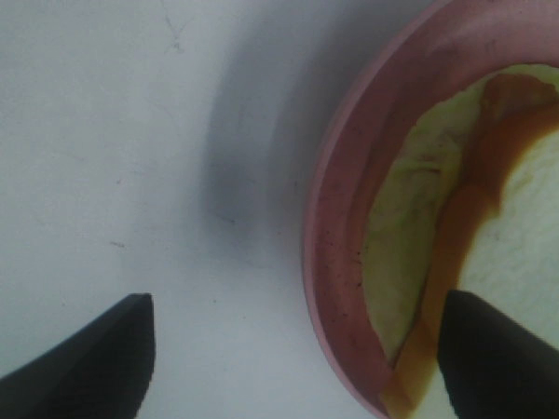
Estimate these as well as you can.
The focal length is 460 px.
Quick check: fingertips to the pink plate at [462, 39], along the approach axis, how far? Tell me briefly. 8.3 centimeters or so.
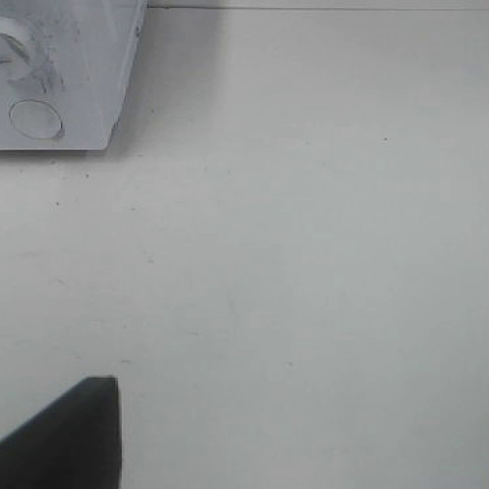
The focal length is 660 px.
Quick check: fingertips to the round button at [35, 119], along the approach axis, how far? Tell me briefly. 39.1 centimeters or so.
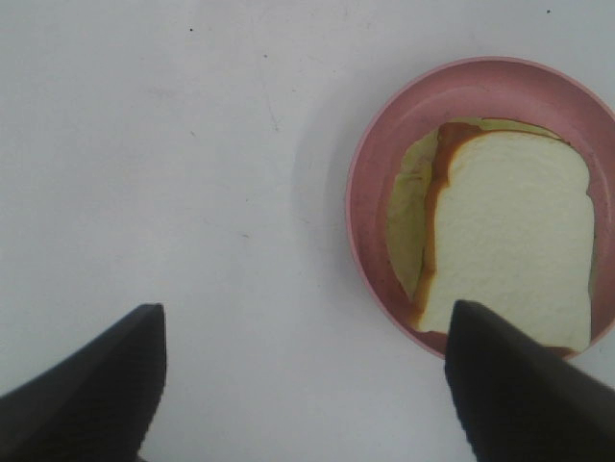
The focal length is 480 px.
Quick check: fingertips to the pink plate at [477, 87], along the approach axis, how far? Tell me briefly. 24.8 centimeters or so.
